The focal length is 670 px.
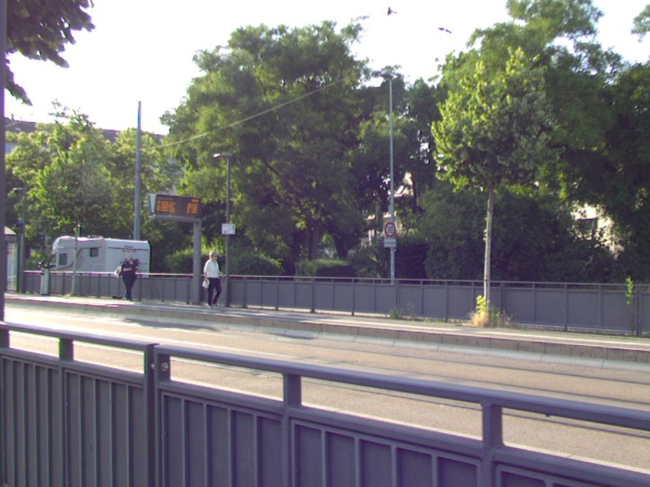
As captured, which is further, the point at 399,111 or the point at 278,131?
the point at 399,111

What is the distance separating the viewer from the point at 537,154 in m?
13.4

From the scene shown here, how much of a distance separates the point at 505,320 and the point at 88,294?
58.8ft

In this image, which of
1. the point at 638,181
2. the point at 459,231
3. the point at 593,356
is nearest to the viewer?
the point at 593,356

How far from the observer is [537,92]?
1368 cm

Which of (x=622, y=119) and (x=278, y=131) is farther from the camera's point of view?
(x=278, y=131)

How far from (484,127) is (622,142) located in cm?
1096

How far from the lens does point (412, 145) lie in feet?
129

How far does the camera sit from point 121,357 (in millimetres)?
11677

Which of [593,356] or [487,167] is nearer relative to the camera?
[593,356]

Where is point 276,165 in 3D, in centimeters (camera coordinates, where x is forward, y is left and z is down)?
(3058, 218, -344)

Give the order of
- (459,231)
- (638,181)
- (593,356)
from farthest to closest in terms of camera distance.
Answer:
(638,181) → (459,231) → (593,356)

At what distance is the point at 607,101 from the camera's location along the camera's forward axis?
24.0 m

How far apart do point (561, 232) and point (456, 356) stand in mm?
19039

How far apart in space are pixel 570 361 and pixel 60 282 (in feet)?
74.7

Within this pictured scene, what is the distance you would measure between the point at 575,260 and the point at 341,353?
48.8 ft

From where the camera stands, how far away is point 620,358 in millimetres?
10038

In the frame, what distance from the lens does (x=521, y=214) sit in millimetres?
24273

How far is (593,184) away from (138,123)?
2798 centimetres

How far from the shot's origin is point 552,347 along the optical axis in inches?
424

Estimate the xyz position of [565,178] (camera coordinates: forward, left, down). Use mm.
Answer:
(23556, -8524, -2236)

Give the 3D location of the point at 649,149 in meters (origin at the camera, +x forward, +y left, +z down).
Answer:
(21.41, -10.49, -2.95)

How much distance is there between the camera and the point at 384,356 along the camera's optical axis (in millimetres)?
11996
